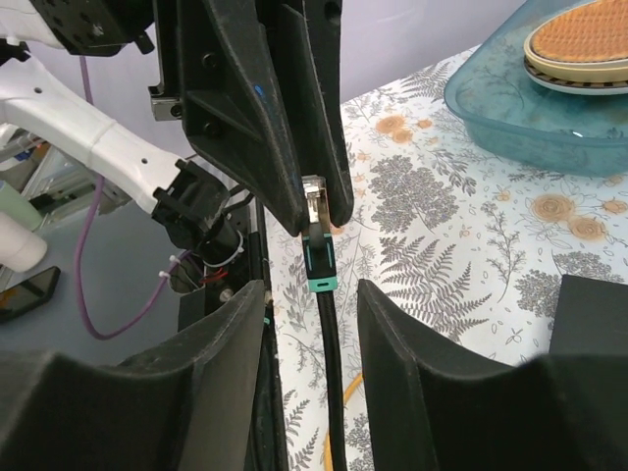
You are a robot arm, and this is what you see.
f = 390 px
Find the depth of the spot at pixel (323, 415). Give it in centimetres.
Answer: The camera is 36.9 centimetres from the spot at pixel (323, 415).
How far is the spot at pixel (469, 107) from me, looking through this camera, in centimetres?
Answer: Somewhere near 56.4 centimetres.
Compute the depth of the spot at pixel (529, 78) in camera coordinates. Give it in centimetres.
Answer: I'd estimate 55.4 centimetres.
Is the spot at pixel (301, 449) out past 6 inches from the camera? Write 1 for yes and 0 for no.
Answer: 1
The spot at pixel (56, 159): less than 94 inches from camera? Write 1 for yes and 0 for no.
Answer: 1
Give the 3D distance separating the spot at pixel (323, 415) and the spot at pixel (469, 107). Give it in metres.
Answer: Looks like 0.468 metres.
